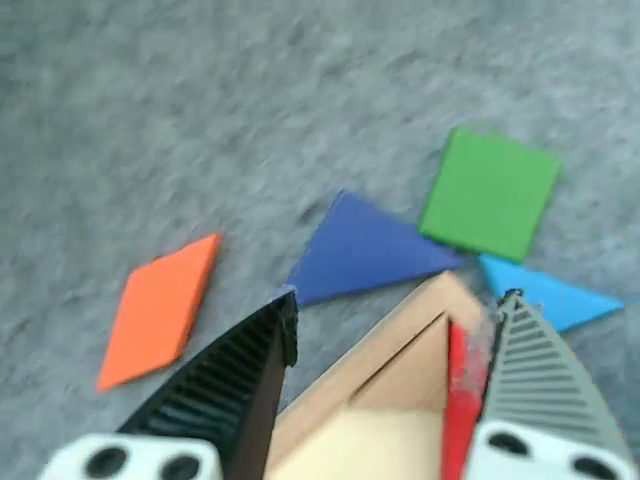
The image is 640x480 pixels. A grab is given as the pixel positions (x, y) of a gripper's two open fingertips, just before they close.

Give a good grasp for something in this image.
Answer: [[102, 285], [223, 331]]

